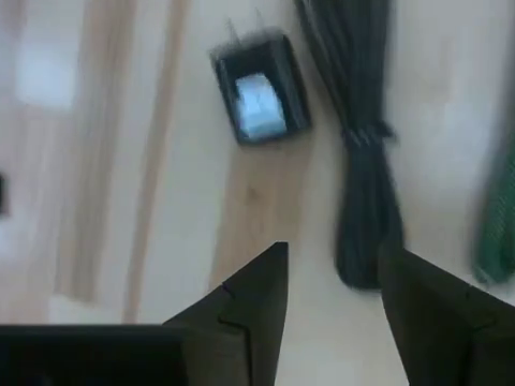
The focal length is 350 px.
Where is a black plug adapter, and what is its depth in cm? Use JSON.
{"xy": [253, 62], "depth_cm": 13.0}
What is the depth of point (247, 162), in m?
0.168
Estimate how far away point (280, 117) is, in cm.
13.2
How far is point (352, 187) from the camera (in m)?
0.155
